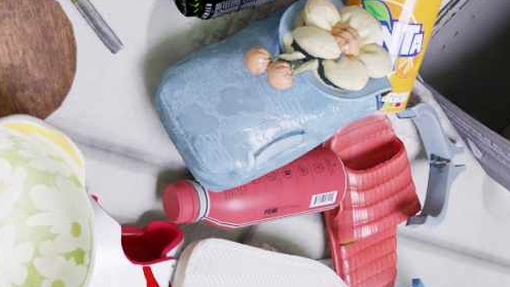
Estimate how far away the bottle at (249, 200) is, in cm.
86.2
